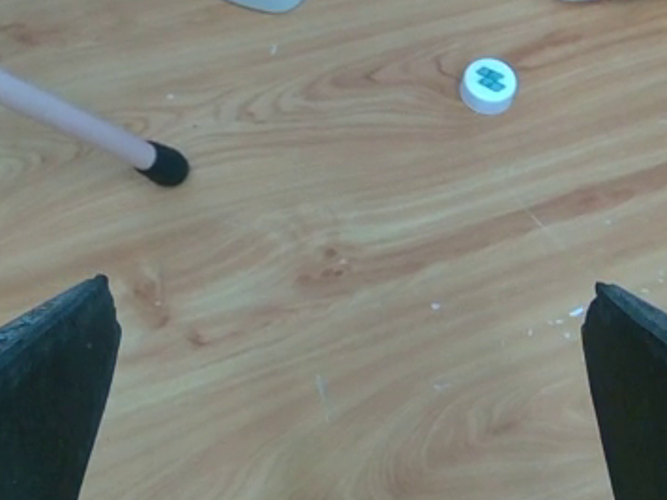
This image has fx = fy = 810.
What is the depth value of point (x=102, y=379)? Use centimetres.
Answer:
14.5
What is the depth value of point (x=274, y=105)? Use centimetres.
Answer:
44.1
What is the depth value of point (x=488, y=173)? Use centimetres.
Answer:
42.8
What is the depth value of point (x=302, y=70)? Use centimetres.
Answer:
45.1
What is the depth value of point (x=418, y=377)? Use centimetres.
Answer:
38.4
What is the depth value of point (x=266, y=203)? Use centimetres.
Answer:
41.8
